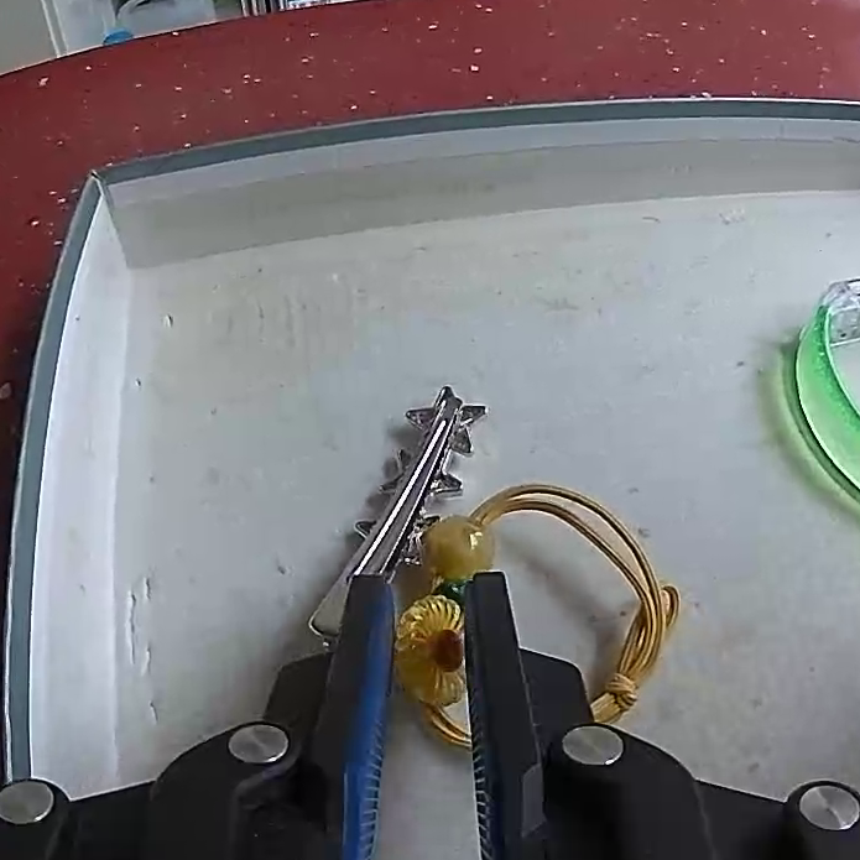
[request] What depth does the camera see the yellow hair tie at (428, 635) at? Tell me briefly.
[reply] 12.8 cm, roughly.
